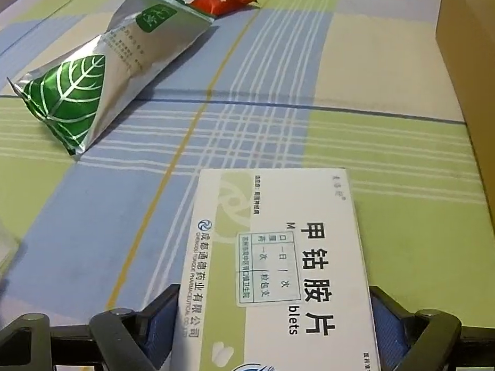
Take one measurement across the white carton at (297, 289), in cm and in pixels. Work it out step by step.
Actual span ≈ 6.4 cm
Endpoints: (180, 286), (368, 291)
Span in the image = √((368 − 180)² + (291 − 286)²) = 188 px
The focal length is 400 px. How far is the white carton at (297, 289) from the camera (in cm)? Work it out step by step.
Distance = focal length × actual span / span in the image = 400 × 6.4 / 188 = 13.6 cm
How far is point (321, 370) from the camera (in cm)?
11.2
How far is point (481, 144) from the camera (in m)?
0.218
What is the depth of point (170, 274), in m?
0.181
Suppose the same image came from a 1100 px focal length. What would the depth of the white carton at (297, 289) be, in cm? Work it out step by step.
Distance = focal length × actual span / span in the image = 1100 × 6.4 / 188 = 37.4 cm
